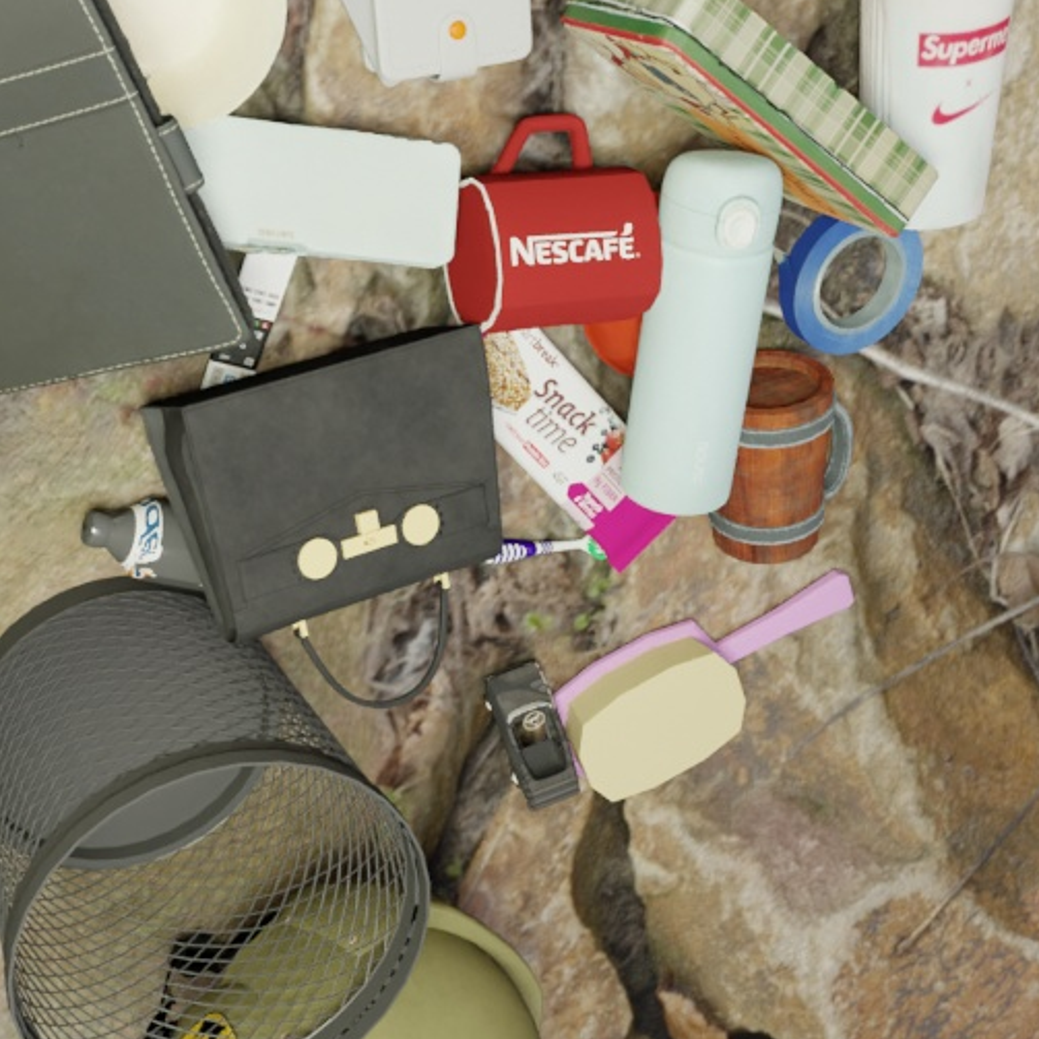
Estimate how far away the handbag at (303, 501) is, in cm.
103.9
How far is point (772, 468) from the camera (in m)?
1.135
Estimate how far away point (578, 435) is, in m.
1.126
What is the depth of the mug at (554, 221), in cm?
104.3
